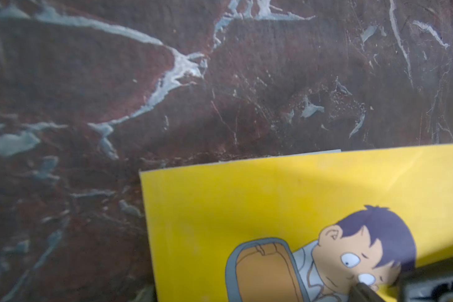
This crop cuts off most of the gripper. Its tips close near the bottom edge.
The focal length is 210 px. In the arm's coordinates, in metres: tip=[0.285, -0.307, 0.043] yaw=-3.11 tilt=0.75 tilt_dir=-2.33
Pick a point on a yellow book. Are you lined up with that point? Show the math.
Yellow book: at (268, 232)
Going straight down, the gripper lands at: (252, 292)
Error right in the picture ≈ 0.001 m
Error up in the picture ≈ 0.027 m
Picture right, in the arm's axes = (cos(yaw), sin(yaw)) = (cos(-3.11), sin(-3.11)) = (-1.000, -0.032)
Picture up, in the arm's axes = (-sin(yaw), cos(yaw)) = (0.032, -1.000)
Move = error right × picture right + error up × picture up = 0.001 × (-1.000, -0.032) + 0.027 × (0.032, -1.000) = (0.000, -0.027) m
Goal = tip + move = (0.285, -0.307) + (0.000, -0.027) = (0.285, -0.334) m
Length of the move = √(0.000² + (-0.027)²) = 0.027 m
Lined up (within 0.02 m)? 0.027 ≥ 0.02, so no
